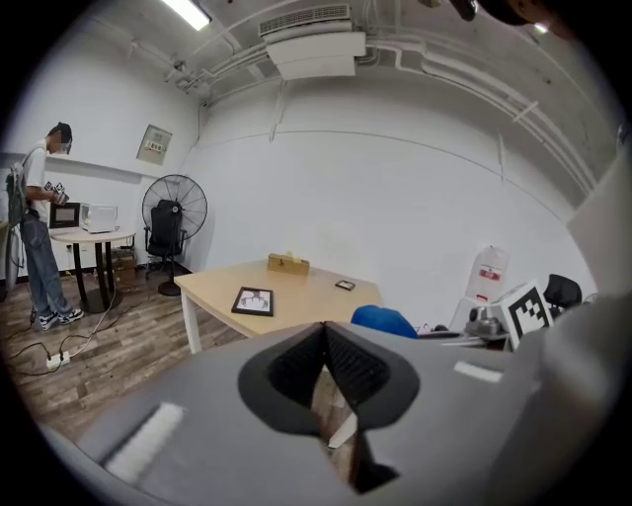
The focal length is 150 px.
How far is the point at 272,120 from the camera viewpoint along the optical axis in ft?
5.935

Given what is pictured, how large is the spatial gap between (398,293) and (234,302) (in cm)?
141.2

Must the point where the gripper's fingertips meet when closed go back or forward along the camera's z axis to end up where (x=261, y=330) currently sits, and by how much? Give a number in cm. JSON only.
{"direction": "forward", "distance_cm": 34.7}

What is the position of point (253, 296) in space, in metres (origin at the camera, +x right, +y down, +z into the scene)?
(-0.292, 0.211, 0.644)

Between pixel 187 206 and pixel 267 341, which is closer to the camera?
pixel 267 341

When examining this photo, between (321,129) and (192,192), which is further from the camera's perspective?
(192,192)

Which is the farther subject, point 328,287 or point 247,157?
point 247,157

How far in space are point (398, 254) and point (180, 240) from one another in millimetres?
3482

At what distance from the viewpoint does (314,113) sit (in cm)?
159.8

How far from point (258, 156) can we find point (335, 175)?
1227mm

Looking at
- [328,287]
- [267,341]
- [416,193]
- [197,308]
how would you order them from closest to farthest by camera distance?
[267,341]
[328,287]
[416,193]
[197,308]

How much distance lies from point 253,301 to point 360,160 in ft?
5.425

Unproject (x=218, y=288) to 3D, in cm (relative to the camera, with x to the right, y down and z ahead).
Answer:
(-48.3, 18.2, 65.2)

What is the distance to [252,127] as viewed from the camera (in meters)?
1.930

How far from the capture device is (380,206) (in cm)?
139.5

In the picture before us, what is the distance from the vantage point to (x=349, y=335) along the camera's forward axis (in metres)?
0.082

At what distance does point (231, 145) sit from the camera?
206.9 cm

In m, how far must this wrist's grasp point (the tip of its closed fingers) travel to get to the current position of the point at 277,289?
0.769

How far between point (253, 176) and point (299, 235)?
1.153m

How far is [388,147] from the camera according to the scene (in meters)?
1.345

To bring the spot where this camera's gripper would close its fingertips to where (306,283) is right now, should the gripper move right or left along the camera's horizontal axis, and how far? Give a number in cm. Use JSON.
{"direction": "left", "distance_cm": 7.8}

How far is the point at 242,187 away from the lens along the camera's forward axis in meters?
1.954

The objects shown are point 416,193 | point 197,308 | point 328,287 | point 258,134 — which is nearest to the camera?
point 328,287

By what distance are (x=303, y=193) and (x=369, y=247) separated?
37.50 inches

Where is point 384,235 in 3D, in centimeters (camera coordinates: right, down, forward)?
(66.8, -15.3, 138.7)

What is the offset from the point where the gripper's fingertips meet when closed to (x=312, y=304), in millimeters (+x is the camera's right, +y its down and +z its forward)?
(-28, 216, 615)

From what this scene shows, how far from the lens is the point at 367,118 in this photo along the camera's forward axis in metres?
1.392
